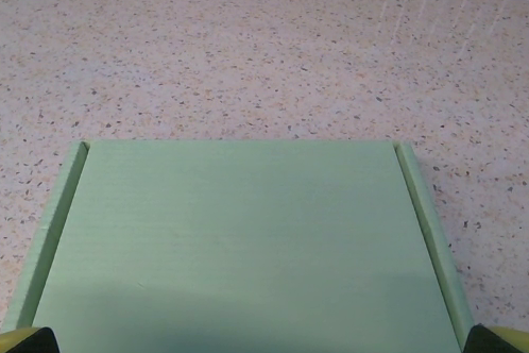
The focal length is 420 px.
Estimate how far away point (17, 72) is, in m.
0.286
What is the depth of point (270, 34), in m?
0.328
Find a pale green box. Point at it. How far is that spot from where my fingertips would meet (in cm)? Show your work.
Where the fingertips would meet: at (261, 349), depth ≈ 9.3 cm
Pale green box: at (207, 278), depth ≈ 14.6 cm
Ahead = object depth - fingertip depth = 14.6 - 9.3 = 5.3 cm
Right of the fingertips ≈ -1.8 cm
Down from the fingertips ≈ -0.5 cm
Straight-line distance = sqrt(ahead^2 + right^2 + down^2) = sqrt(5.3^2 + (-1.8)^2 + (-0.5)^2) = 5.6 cm
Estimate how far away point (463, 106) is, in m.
0.277
